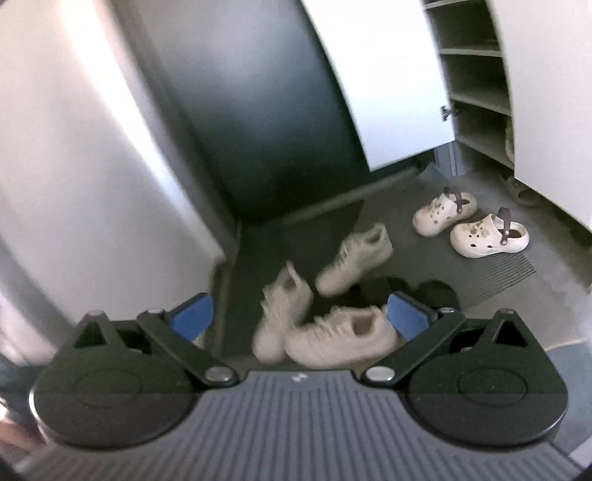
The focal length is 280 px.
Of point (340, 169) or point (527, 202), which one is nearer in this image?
point (527, 202)

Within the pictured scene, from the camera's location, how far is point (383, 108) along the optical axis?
2.835 feet

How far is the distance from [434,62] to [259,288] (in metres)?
1.047

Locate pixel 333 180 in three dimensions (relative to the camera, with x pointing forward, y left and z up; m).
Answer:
(1.211, -0.142, 0.237)

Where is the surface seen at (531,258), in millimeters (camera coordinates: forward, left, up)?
(589, -666, -73)

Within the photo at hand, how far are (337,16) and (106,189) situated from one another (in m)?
0.881

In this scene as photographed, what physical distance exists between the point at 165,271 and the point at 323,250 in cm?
55.4

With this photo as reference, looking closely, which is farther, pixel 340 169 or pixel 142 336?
pixel 340 169

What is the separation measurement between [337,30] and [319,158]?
558mm

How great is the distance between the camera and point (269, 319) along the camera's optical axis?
2.406 feet

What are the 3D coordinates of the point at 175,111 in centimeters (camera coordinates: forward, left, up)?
(95.4, 51.6, 49.8)

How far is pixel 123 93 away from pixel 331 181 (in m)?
0.940

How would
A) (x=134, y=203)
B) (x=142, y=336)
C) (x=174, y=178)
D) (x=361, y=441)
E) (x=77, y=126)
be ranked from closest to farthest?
(x=361, y=441) < (x=142, y=336) < (x=77, y=126) < (x=134, y=203) < (x=174, y=178)

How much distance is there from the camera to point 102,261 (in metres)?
0.516

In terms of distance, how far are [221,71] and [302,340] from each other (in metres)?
1.010

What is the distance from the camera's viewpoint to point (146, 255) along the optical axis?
69.6cm

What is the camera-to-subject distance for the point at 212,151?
1.094 metres

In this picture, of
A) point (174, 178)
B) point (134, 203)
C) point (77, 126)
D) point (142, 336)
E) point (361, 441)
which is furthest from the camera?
point (174, 178)

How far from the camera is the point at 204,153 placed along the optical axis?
43.12 inches

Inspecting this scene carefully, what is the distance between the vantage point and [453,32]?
691 mm

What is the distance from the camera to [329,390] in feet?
0.170

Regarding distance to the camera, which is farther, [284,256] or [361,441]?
[284,256]

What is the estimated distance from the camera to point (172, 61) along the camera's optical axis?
0.873 metres
